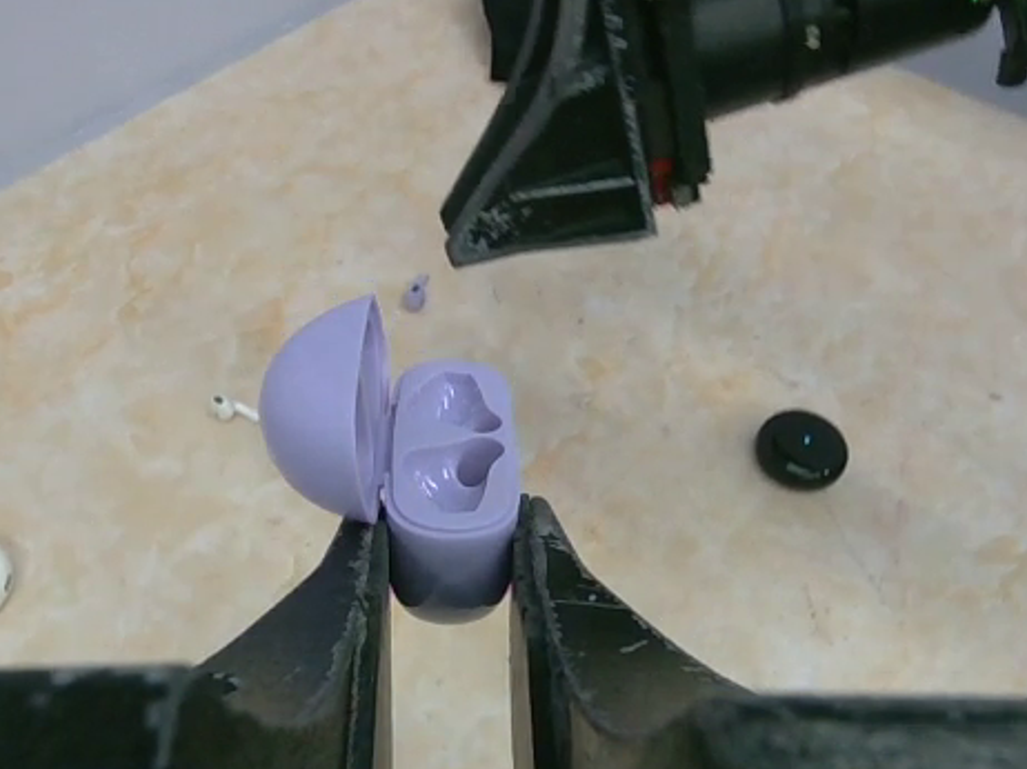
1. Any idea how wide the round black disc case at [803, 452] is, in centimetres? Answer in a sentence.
For the round black disc case at [803, 452], the width is 4.7 centimetres.
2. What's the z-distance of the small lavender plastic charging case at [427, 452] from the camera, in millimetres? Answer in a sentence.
The small lavender plastic charging case at [427, 452] lies at roughly 135 millimetres from the camera.
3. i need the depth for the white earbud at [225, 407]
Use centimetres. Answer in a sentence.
Measured from the camera, the white earbud at [225, 407] is 50.2 centimetres away.
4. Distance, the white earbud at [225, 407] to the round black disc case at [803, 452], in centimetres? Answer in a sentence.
From the white earbud at [225, 407] to the round black disc case at [803, 452] it is 32.3 centimetres.
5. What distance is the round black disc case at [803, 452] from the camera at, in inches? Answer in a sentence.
In this image, the depth of the round black disc case at [803, 452] is roughly 18.4 inches.
